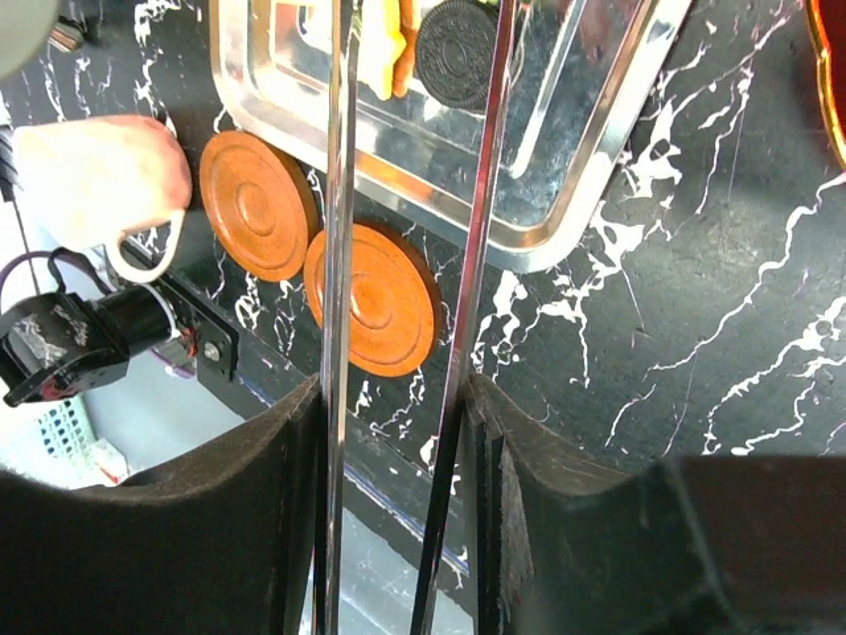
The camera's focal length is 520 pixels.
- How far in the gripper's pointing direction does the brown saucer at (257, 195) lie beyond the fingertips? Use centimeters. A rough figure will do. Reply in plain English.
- Roughly 22 cm.
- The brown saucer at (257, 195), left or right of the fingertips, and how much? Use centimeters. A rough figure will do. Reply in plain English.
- Maybe 11 cm to the left.
